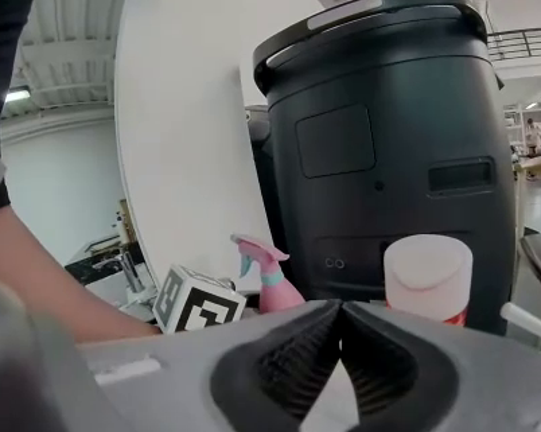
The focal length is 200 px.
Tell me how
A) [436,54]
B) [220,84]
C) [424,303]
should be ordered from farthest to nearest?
[220,84] → [436,54] → [424,303]

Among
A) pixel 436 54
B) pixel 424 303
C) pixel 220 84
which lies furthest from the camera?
pixel 220 84

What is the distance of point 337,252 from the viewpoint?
416 millimetres

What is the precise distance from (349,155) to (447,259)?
0.957 feet

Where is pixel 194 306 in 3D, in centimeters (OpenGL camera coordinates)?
(-7.8, -8.8, -20.0)

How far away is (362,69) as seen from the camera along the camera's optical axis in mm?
284

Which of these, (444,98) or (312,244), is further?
(312,244)

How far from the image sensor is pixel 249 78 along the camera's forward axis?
0.476 meters

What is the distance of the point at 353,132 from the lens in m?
0.326

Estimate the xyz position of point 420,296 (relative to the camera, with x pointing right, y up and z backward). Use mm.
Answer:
(83, -49, -92)

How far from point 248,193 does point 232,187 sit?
3.8cm

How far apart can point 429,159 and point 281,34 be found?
0.353 meters

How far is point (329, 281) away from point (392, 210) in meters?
0.228

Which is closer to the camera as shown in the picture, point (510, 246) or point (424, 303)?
point (424, 303)

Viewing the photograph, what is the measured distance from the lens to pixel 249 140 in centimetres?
43.1

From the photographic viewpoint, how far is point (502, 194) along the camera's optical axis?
0.648 ft

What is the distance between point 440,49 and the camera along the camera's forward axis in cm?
19.5

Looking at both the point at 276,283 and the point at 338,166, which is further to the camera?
the point at 338,166

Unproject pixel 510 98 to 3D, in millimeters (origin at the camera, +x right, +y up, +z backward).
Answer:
(5154, 2713, -2027)

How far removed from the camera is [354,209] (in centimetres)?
36.3

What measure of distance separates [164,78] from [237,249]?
34.0cm

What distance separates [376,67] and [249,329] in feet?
1.322

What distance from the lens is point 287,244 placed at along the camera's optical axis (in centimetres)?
51.7
